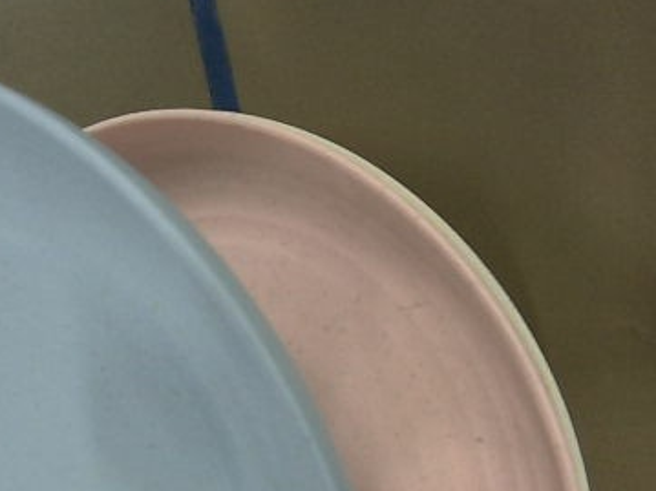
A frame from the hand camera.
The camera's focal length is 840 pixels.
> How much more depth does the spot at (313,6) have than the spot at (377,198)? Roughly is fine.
4 cm
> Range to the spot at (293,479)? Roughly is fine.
17 cm
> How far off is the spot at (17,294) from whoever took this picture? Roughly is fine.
17 cm
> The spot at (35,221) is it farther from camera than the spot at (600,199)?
No
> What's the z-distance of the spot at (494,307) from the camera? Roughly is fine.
19 cm
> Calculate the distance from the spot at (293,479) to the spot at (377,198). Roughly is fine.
7 cm
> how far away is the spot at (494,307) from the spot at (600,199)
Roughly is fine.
4 cm
